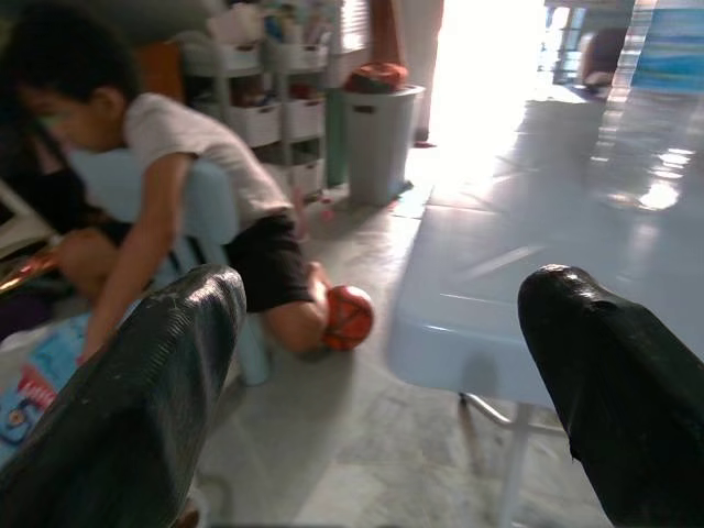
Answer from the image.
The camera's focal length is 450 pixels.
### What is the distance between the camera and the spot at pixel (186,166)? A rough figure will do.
0.82 meters or so.

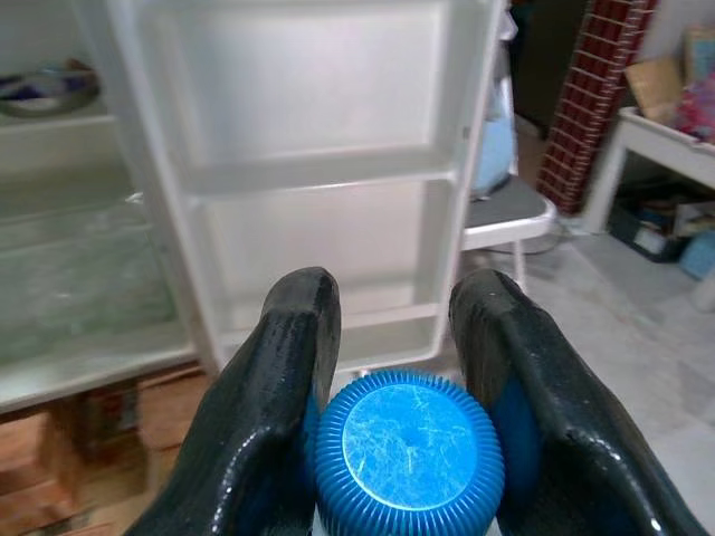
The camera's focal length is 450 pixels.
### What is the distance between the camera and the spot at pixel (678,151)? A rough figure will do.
1.20 meters or so.

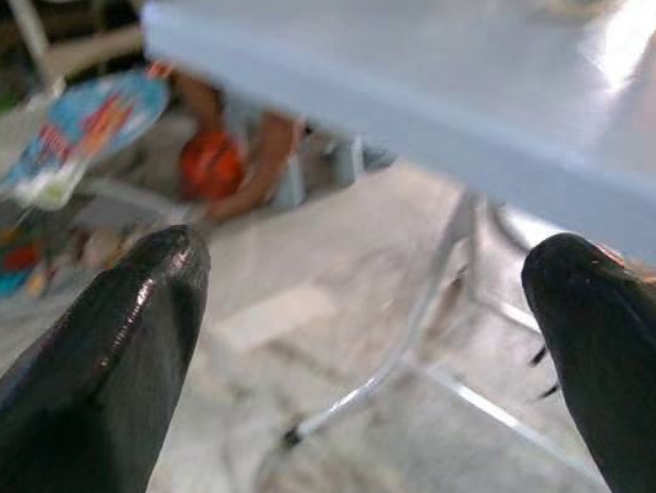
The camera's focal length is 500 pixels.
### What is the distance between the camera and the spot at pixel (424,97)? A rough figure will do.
0.27 meters or so.

